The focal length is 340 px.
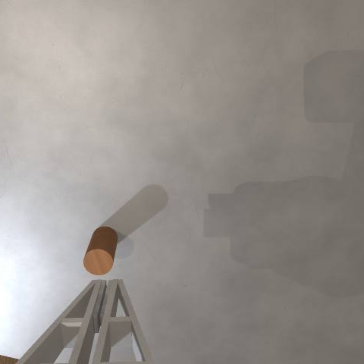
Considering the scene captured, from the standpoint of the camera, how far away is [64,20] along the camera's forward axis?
265mm

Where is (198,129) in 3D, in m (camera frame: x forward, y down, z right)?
(0.302, -0.047, 0.015)

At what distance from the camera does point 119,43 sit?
274 mm

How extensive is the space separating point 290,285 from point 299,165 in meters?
0.129

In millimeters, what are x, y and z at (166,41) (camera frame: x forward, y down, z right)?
(278, -115, -13)

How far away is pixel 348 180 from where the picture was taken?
32.9cm

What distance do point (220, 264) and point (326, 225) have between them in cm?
11.1

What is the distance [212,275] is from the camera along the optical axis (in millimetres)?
348

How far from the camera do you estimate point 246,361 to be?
0.385 m

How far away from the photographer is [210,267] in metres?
0.345

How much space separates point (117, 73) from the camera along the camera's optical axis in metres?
0.281

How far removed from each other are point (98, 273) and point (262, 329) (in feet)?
0.653

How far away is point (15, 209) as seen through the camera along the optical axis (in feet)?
1.011

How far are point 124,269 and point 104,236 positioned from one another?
0.054 metres

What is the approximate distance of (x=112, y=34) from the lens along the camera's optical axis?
27.2 cm

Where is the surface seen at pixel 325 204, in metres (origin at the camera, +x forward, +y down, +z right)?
(0.335, 0.022, 0.138)

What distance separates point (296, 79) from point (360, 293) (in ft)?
0.775
